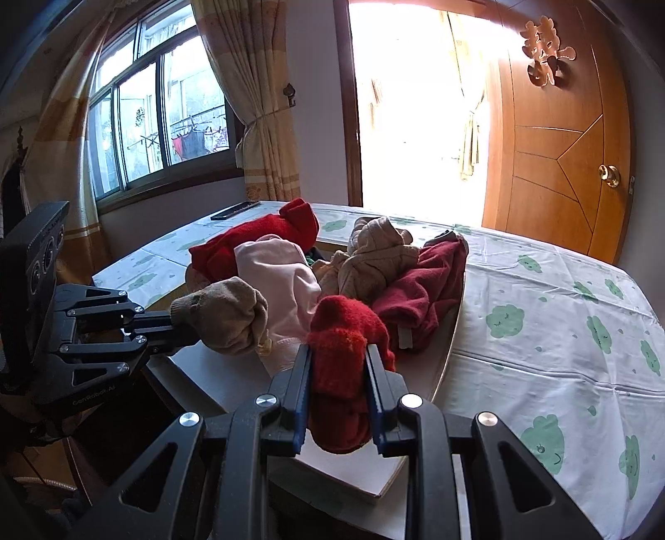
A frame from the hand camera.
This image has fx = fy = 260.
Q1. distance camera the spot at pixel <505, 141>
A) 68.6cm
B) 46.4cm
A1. A

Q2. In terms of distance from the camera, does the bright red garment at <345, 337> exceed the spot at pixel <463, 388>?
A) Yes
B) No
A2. B

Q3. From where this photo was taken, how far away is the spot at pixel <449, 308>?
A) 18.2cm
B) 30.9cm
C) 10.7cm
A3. A

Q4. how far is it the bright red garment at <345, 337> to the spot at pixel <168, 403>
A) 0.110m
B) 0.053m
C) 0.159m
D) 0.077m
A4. C

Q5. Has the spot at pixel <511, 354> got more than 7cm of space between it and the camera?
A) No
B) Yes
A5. B

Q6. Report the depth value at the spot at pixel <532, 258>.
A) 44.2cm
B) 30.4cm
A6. B

